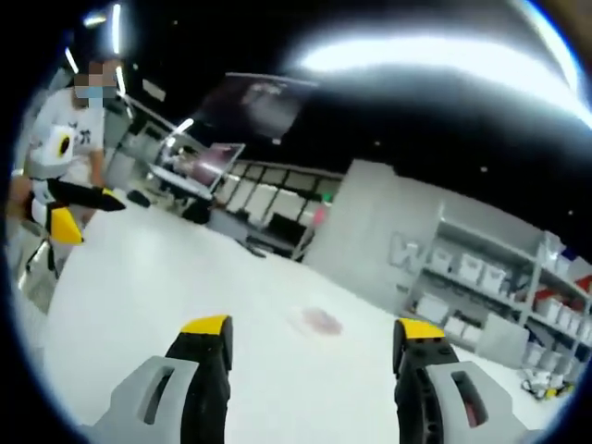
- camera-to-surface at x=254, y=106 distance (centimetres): 71.6
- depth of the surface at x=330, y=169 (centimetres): 421.5
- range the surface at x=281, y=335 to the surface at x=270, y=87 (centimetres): 95.2
